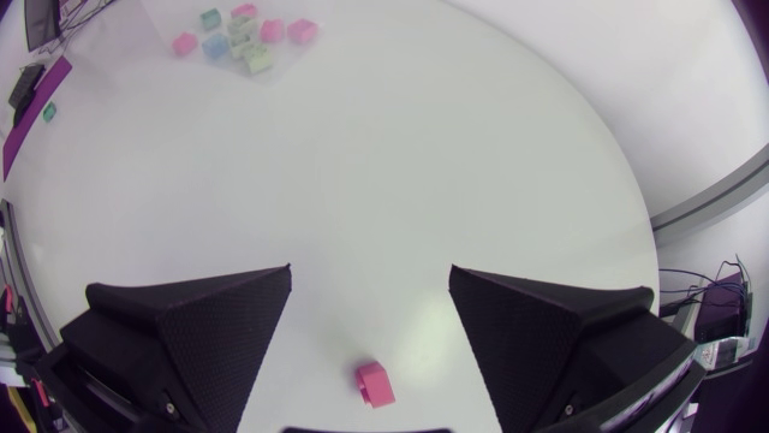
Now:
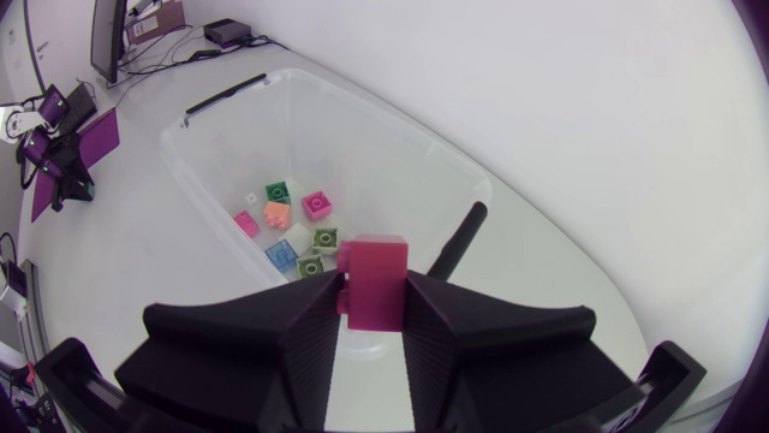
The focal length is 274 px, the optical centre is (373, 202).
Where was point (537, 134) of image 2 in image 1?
out of view
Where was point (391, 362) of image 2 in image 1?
[320, 93]
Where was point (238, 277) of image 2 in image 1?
[181, 76]
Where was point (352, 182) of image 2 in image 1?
out of view
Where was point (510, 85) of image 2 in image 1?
out of view
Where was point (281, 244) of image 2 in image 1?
[215, 37]
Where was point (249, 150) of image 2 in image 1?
out of view
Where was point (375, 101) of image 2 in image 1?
out of view
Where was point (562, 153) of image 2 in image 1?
out of view
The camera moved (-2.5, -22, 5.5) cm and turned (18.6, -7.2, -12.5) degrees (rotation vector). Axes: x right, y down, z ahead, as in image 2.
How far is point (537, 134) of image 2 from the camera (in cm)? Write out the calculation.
In image 1: out of view, so can't triangulate
Estimated depth: about 41.1 cm
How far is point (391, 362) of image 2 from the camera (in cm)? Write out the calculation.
In image 1: (320, 93)
Lens distortion: too large to triangulate
Estimated depth: about 28.1 cm
